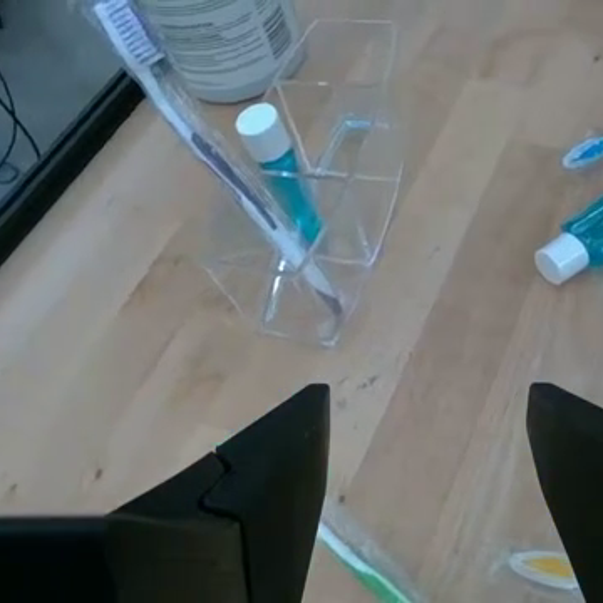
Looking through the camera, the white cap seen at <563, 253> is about 0.29 meters away.
